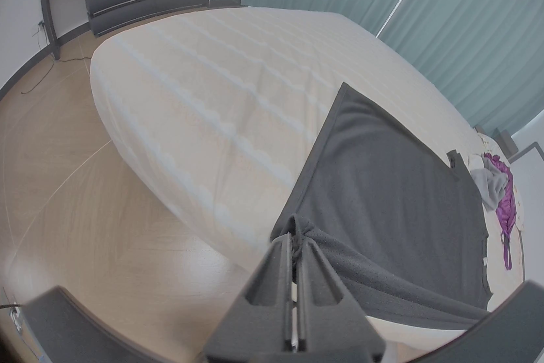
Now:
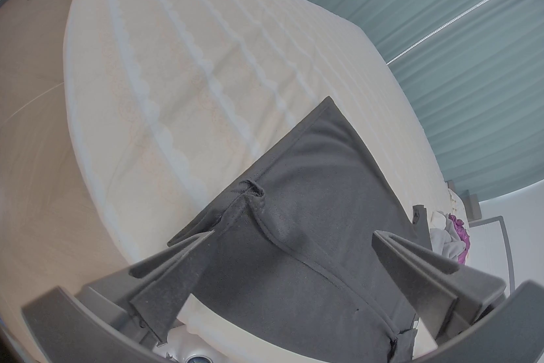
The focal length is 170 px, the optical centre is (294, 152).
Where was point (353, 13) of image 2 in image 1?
[328, 2]
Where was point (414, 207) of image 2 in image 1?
[448, 154]
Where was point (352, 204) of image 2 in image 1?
[393, 159]
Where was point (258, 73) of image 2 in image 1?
[286, 82]
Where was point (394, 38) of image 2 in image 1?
[374, 10]
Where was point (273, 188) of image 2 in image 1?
[332, 159]
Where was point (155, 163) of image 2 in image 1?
[246, 162]
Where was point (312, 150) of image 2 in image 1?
[348, 125]
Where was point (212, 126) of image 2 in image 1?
[274, 127]
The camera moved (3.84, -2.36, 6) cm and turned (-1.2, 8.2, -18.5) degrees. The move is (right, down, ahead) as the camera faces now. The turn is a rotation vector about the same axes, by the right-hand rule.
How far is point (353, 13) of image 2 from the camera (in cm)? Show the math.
Same point in image 1: (328, 2)
Lens distortion: too large to triangulate
Estimated depth ≈ 124.8 cm
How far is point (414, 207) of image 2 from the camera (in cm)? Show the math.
Same point in image 1: (448, 154)
Lens distortion: too large to triangulate
Estimated depth ≈ 43.1 cm
